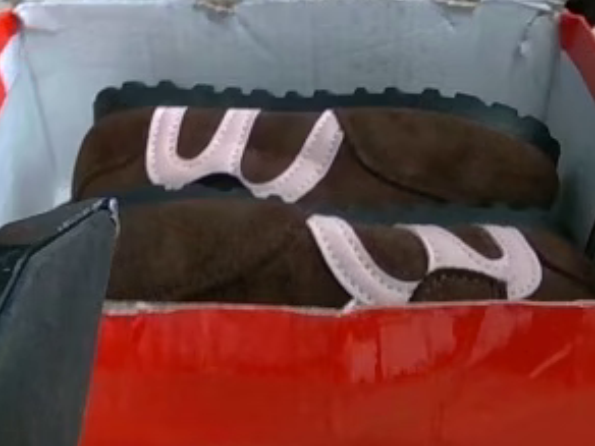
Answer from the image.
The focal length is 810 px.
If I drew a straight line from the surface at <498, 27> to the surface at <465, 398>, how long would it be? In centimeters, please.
15.0
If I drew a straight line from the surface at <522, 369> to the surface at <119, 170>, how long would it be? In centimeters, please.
14.2
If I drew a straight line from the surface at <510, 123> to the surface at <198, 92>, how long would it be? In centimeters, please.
10.8
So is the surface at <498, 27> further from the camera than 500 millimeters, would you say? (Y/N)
N
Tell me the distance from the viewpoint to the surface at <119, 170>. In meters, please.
0.252
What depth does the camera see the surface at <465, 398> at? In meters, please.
0.171
